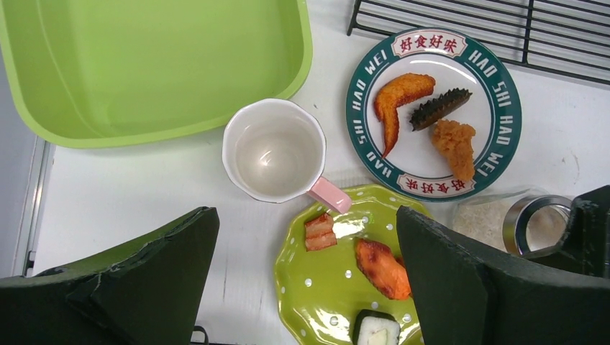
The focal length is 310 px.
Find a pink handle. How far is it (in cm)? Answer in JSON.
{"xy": [324, 192], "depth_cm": 25.6}
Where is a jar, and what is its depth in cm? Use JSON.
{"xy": [513, 219], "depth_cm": 25.7}
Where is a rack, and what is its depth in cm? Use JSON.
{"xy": [545, 35], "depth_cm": 38.4}
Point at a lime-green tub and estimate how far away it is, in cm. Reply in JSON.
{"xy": [134, 71], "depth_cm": 36.5}
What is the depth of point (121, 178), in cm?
35.2
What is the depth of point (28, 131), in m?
0.350
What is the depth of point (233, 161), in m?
0.258
